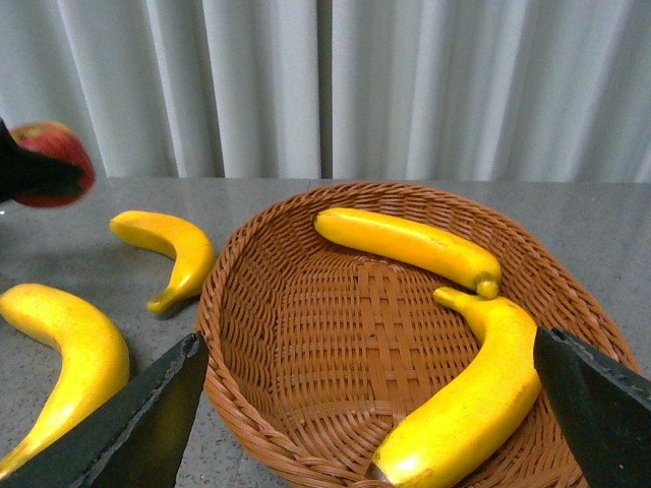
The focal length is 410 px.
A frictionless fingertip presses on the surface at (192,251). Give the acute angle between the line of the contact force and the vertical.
9°
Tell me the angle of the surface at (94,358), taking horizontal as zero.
11°
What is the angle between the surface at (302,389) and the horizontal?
2°
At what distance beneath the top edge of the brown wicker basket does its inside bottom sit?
5.7 centimeters
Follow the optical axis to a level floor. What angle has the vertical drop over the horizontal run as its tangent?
30°
